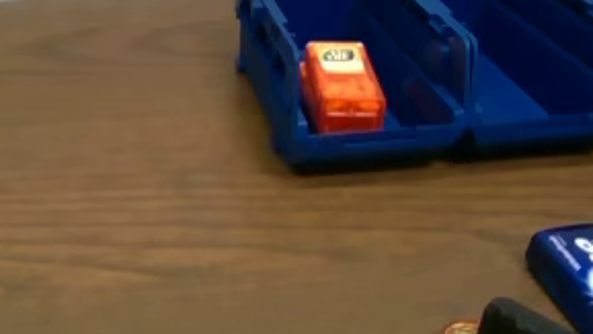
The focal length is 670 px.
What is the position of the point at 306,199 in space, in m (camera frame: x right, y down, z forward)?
(0.004, 0.018, 0.390)

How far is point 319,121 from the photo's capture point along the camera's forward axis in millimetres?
396

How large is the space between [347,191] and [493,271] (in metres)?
0.083

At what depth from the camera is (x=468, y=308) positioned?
34.2cm

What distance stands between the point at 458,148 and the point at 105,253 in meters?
0.211

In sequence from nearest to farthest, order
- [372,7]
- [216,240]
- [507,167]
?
[216,240], [507,167], [372,7]

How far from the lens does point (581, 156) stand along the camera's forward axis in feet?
1.475

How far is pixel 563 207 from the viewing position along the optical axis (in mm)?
409

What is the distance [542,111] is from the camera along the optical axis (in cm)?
47.7

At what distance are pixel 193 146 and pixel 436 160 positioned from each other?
0.146m

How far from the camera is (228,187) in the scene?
39.1cm

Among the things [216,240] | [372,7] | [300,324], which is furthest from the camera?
[372,7]

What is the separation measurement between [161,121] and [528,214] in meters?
0.219

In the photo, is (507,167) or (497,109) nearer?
(507,167)

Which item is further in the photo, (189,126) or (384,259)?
(189,126)

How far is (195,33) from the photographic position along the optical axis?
54.1 centimetres

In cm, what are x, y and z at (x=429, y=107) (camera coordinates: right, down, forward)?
(7.5, -3.6, 41.6)

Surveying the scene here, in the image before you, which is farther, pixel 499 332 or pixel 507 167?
pixel 507 167

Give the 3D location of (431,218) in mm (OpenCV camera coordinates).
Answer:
(69, 26, 390)

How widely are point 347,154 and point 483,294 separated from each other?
98 millimetres

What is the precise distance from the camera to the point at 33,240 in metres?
0.338

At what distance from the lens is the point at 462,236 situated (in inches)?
14.99

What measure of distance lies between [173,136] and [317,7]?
15.6 centimetres
